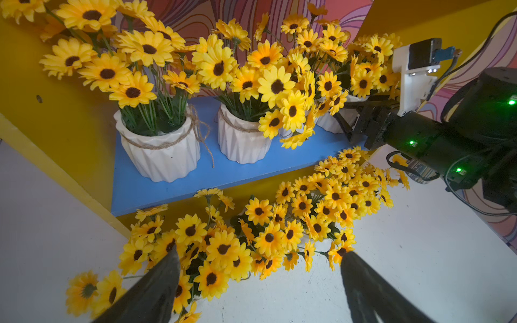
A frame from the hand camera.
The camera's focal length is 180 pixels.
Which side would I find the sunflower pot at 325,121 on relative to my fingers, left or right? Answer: Right
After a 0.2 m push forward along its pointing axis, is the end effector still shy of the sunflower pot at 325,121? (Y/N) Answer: Y
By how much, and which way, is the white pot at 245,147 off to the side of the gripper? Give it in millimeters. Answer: 21 mm to the left
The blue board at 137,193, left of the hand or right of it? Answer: Left
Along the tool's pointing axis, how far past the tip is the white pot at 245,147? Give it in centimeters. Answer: Approximately 18.0 cm
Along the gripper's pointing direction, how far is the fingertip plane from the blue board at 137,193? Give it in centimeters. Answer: Approximately 13.0 cm
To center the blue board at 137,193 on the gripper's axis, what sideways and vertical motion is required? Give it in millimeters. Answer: 160 mm to the left, then 57 mm down
